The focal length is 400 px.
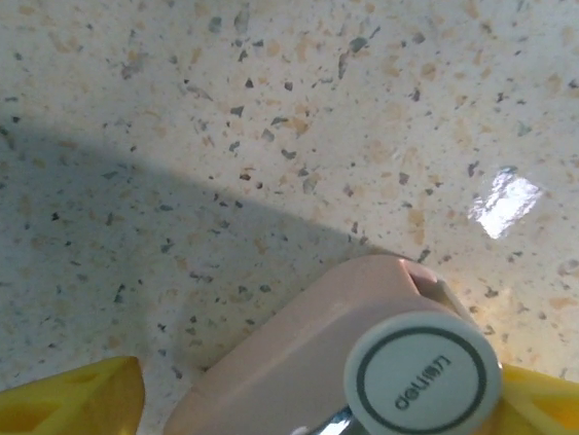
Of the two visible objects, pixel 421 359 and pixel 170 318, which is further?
pixel 170 318

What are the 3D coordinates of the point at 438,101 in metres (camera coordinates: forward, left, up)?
(0.080, -0.029, 0.023)

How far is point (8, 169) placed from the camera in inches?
3.52

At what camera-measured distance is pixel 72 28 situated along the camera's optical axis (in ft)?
0.266

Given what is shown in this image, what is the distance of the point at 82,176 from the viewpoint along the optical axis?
8.9 cm

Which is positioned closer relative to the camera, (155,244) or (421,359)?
(421,359)

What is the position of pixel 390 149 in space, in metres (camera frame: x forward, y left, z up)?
(0.083, -0.021, 0.014)

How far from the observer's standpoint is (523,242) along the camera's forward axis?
8.5 centimetres

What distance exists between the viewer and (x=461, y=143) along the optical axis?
8.2 cm

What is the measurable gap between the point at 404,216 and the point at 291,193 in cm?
2.5

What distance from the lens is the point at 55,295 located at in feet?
0.318

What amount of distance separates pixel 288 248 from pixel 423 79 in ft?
0.145

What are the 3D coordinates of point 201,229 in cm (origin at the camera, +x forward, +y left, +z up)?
(9.0, 2.0, -0.3)

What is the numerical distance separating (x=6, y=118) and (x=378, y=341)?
0.294ft

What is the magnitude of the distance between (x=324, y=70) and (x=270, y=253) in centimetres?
4.0

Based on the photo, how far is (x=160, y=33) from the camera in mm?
80

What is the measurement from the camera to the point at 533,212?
0.084 metres

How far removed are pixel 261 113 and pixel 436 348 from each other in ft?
0.180

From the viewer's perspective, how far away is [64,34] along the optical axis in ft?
0.267
